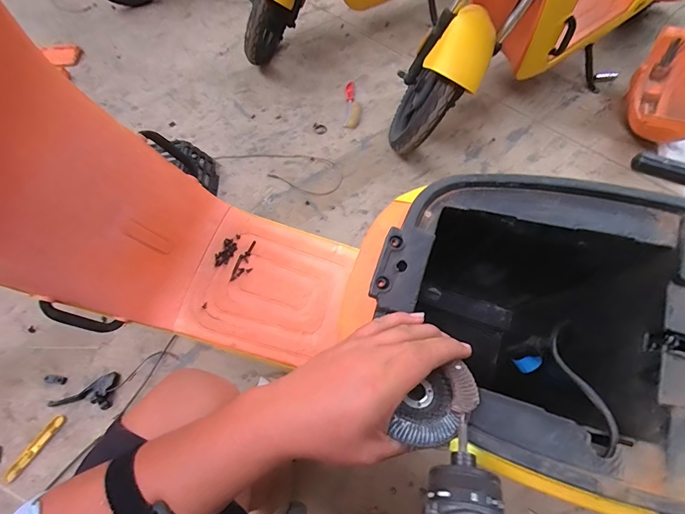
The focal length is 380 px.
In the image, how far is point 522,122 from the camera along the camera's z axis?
4.361 ft

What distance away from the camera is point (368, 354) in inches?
11.42

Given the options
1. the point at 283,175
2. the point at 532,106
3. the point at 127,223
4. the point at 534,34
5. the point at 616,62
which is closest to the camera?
the point at 127,223

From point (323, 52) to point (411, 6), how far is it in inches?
18.75

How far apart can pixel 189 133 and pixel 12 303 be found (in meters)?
0.705

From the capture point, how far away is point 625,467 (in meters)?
0.273

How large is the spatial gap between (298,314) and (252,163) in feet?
2.332

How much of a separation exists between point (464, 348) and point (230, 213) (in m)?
0.612

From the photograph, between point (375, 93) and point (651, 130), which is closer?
point (651, 130)

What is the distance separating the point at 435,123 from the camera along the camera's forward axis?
1.018m

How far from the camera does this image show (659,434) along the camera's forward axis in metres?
0.275

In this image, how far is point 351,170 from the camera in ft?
4.101

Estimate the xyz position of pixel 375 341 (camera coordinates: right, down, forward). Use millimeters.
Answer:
(27, 69, 308)

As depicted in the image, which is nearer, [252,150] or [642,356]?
[642,356]

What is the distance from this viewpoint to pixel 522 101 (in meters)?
1.381

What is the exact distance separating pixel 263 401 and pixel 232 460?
0.044 m

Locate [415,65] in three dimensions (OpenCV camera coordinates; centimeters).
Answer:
(21.3, -55.5, 109.5)

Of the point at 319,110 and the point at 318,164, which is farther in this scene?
the point at 319,110

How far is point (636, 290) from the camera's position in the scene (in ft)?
1.126

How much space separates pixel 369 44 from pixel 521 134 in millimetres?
799

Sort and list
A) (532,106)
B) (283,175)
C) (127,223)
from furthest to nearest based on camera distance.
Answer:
1. (532,106)
2. (283,175)
3. (127,223)

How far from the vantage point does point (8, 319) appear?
0.956m

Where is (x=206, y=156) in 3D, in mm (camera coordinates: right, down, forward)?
(-433, -320, 1203)
